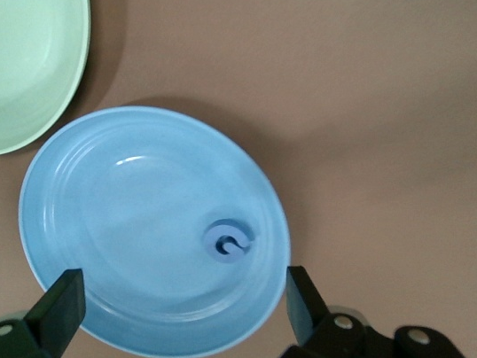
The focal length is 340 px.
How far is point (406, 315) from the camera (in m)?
0.250
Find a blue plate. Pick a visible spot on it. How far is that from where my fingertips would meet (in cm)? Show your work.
Where the fingertips would meet: at (186, 272), depth: about 16.4 cm
Blue plate: at (139, 197), depth: about 25.9 cm
Ahead = object depth - fingertip depth = 25.9 - 16.4 = 9.5 cm
Right of the fingertips: about -4.2 cm
Down from the fingertips: about -2.2 cm
Straight-line distance = sqrt(ahead^2 + right^2 + down^2) = sqrt(9.5^2 + (-4.2)^2 + (-2.2)^2) = 10.6 cm
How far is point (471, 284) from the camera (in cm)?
23.5
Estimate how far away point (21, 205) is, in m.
0.250
